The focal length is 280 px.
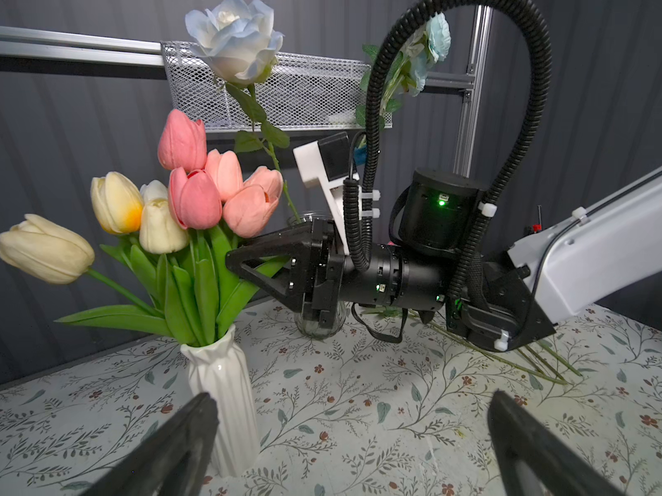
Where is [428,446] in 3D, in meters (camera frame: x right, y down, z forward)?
(0.127, 0.241, 0.353)

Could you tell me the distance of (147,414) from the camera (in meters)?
0.422

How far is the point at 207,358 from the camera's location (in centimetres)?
27.7

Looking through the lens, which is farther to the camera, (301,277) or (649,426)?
(649,426)

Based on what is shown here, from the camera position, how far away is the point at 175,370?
1.611ft

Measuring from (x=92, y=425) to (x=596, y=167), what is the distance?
40.59 inches

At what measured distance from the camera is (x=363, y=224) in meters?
0.190

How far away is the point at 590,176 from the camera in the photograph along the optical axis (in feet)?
1.966

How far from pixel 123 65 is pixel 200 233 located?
0.392 metres

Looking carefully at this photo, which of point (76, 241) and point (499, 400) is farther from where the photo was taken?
point (76, 241)

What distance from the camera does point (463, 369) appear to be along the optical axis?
0.453 meters

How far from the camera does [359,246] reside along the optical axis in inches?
7.44

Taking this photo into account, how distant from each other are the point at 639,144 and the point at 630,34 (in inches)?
7.84

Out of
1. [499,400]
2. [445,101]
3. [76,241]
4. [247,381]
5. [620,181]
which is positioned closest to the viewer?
[499,400]

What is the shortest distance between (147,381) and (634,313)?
0.991m

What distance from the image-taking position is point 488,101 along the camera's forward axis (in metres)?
0.771

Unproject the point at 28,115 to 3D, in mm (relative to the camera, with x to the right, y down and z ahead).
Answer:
(-426, -176, 423)
